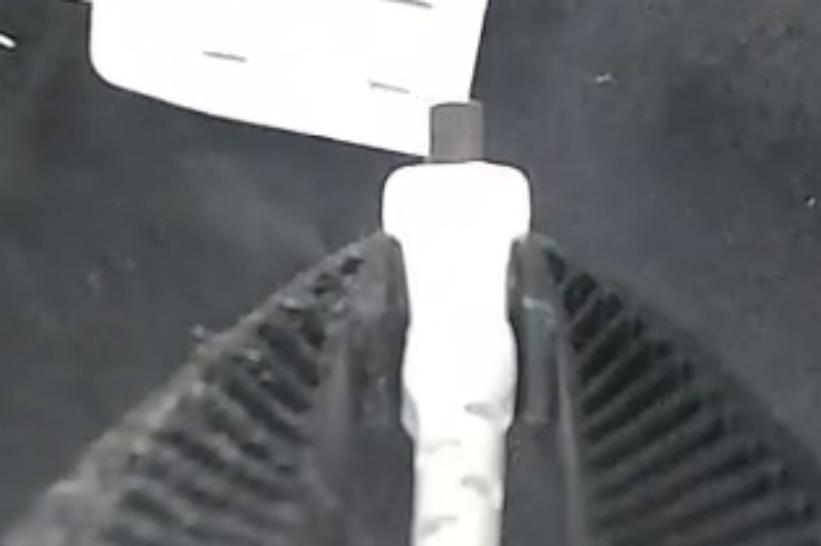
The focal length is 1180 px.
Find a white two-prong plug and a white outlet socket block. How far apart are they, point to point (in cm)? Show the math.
White two-prong plug: pixel (458, 341), depth: about 12.6 cm
White outlet socket block: pixel (284, 3), depth: about 14.4 cm
Gap in the image plane: about 4.4 cm
Depth gap = 14.4 - 12.6 = 1.8 cm
Total distance = sqrt(gap in the image plane^2 + depth gap^2) = sqrt(4.4^2 + 1.8^2) = 4.8 cm
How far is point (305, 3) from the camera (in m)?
0.144
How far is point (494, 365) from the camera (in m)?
0.125
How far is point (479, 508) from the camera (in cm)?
11.8
